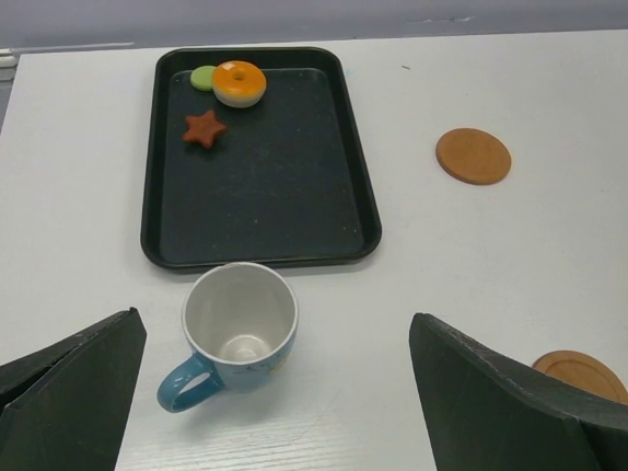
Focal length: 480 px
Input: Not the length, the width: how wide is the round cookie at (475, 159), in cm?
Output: Approximately 8.9 cm
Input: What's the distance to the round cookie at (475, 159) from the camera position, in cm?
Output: Approximately 56.6 cm
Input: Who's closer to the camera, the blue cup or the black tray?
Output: The blue cup
